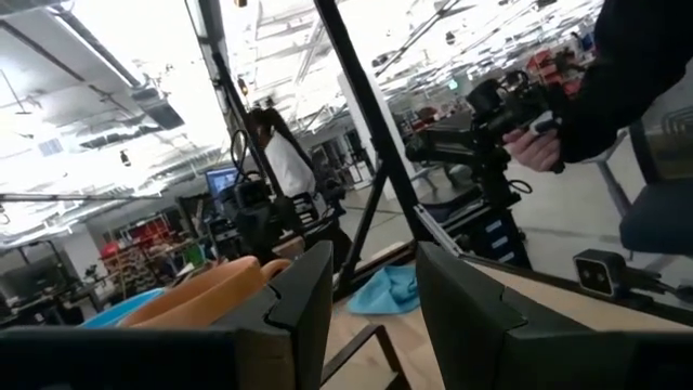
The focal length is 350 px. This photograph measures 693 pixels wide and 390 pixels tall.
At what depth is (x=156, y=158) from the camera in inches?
212.39

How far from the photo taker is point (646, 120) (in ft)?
4.265

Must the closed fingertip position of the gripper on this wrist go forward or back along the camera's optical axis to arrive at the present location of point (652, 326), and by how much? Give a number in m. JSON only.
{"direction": "forward", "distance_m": 0.243}

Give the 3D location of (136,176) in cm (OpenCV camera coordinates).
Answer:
(-324.0, -34.2, 533.5)

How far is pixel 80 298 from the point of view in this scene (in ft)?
16.599

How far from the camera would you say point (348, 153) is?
592.4 cm

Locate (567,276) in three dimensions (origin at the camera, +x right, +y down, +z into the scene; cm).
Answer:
(31.0, 11.1, 49.2)

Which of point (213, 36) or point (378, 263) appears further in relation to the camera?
point (213, 36)

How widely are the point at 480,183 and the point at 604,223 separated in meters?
1.960

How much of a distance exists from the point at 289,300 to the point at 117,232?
626.4cm

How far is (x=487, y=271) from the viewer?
0.611 meters

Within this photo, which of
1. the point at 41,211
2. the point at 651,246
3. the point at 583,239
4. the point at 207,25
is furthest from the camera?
the point at 41,211

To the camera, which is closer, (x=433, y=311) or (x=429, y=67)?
(x=433, y=311)

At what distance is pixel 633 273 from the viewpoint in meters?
0.380

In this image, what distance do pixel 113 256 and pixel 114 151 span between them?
62.29 inches

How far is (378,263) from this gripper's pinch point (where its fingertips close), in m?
0.752

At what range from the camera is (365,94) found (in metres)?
0.797

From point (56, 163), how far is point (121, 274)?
73.00 inches

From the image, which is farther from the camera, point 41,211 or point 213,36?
point 41,211

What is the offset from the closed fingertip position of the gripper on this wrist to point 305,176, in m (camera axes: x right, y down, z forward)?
(-0.086, -0.059, 0.513)

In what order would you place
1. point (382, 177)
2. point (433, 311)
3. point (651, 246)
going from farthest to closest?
point (651, 246) > point (382, 177) > point (433, 311)

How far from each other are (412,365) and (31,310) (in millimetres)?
6400

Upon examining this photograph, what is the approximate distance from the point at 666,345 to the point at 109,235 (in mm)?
6357

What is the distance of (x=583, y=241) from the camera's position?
2.247 m

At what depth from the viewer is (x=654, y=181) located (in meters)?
1.377

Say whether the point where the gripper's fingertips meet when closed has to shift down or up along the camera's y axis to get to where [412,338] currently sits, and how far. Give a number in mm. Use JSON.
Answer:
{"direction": "down", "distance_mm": 187}

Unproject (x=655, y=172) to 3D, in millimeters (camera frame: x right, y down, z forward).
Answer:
(1198, -100, 1355)
